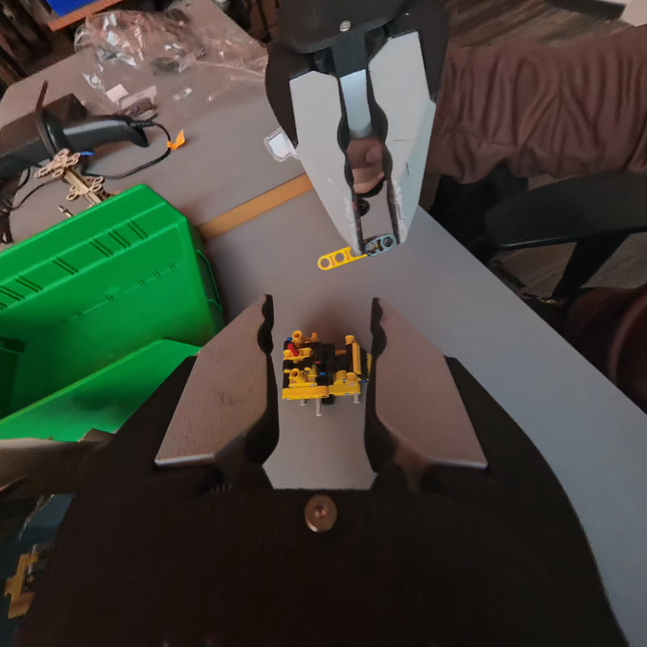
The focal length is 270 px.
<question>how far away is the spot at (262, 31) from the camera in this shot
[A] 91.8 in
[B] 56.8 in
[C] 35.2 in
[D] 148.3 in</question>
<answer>[A]</answer>
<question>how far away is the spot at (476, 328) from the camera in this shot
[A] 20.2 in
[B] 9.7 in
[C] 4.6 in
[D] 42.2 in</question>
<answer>[B]</answer>
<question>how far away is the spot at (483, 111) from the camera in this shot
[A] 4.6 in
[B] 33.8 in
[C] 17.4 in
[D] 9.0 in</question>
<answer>[D]</answer>
